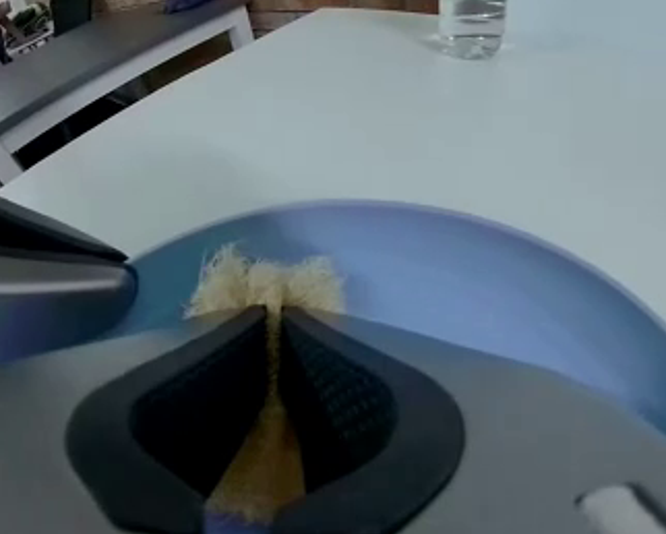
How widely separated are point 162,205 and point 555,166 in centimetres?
24.9

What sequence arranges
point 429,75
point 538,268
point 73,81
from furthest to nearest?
point 73,81, point 429,75, point 538,268

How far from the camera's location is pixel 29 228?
0.091 meters

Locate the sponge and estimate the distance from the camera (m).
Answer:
(263,284), 0.129 m

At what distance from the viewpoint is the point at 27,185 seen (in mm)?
202

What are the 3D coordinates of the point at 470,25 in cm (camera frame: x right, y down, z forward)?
(13.6, -20.1, 22.0)

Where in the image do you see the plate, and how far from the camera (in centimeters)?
[520, 288], 11.9 centimeters

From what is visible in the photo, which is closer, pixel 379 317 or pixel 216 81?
pixel 379 317

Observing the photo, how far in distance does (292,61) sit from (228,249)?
0.862 ft

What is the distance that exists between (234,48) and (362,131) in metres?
0.787

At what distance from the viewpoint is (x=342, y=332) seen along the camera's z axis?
0.098 metres

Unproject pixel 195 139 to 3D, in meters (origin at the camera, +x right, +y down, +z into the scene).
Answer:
(-0.110, -0.098, 0.220)

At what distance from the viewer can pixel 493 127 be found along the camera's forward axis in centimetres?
19.4

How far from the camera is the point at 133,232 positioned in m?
0.173

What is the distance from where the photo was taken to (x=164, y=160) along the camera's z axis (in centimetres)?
20.9

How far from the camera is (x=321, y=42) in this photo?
1.015ft

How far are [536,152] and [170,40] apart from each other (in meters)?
0.740

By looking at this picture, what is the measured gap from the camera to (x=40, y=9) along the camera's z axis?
1.107 metres

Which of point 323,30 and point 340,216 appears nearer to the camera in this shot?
point 340,216
